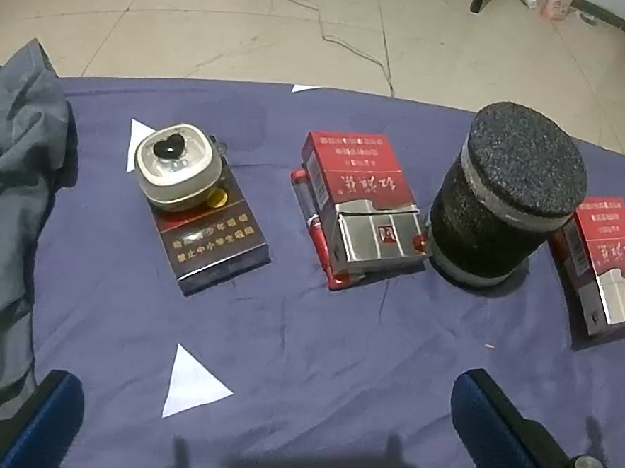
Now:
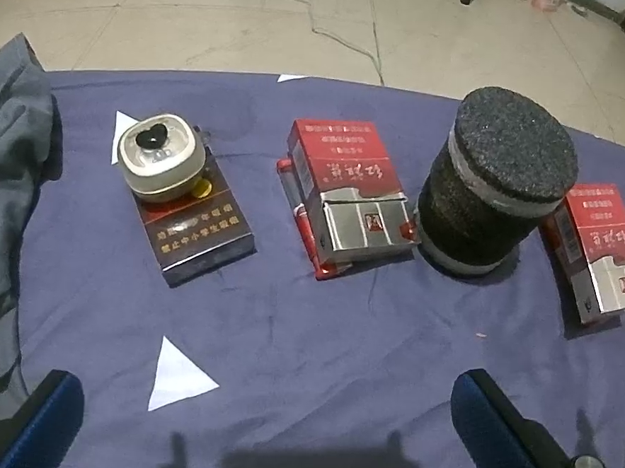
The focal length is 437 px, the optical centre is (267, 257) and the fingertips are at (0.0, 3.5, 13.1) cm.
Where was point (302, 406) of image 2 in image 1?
[311, 416]
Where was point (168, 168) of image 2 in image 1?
[186, 178]
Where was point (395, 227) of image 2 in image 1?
[407, 240]
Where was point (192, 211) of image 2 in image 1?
[208, 221]
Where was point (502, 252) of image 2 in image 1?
[512, 264]
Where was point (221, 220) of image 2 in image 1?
[237, 230]
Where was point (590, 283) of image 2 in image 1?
[598, 296]
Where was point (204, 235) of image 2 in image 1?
[220, 244]
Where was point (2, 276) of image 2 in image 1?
[16, 282]
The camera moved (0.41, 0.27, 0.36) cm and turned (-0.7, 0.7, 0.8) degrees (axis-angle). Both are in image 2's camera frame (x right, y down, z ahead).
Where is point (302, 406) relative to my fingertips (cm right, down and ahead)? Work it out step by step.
Same point in image 1: (311, 416)
Lens distortion: small
Corrected for the turn = (311, 416) rotated by (0.7, -0.7, -0.8) degrees = (308, 409)
Parallax in x = 308 - 302 = 6 px, too small to triangulate
Depth ≈ 20.9 cm
Right of the camera ≈ 1.7 cm
Down from the camera ≈ 7.5 cm
Offset = (right, down, depth) - fingertips = (1.7, 7.5, 20.9) - (0.0, 3.5, 13.1) = (1.7, 4.0, 7.8) cm
Would closing now pinch that exact spot? no
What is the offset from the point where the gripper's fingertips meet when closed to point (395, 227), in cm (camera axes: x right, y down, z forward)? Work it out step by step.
Same point in image 1: (407, 240)
Lens distortion: small
Corrected for the turn = (407, 240) rotated by (0.7, -0.7, -0.8) degrees = (401, 233)
Parallax in x = 401 - 395 = 6 px, too small to triangulate
Depth ≈ 22.5 cm
Right of the camera ≈ 6.8 cm
Down from the camera ≈ -1.5 cm
Offset = (right, down, depth) - fingertips = (6.8, -1.5, 22.5) - (0.0, 3.5, 13.1) = (6.8, -5.0, 9.4) cm
Would closing now pinch that exact spot? no
